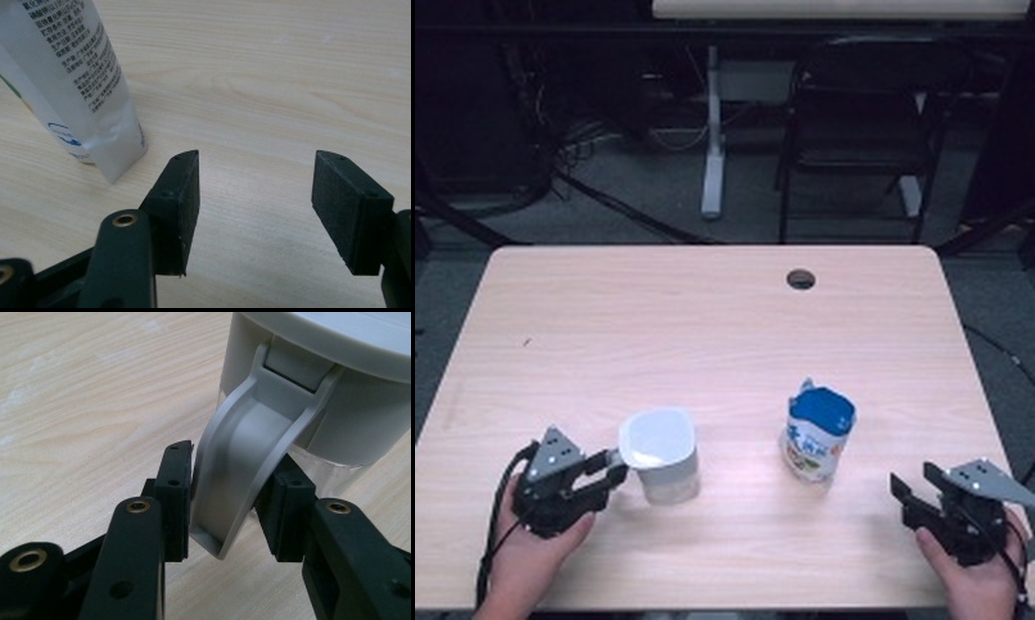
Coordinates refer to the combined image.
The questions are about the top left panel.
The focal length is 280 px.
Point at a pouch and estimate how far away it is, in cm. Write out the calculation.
Pixel: (71, 77)
Edges: (24, 103), (104, 31)
Apparent size = √((104 − 24)² + (103 − 31)²) = 108 px
Actual size ≈ 5.0 cm
Depth = focal length × actual size ÷ apparent size = 280 × 5.0 ÷ 108 = 13.0 cm
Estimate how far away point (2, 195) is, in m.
0.169
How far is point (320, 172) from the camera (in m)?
0.091
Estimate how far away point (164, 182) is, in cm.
7.9
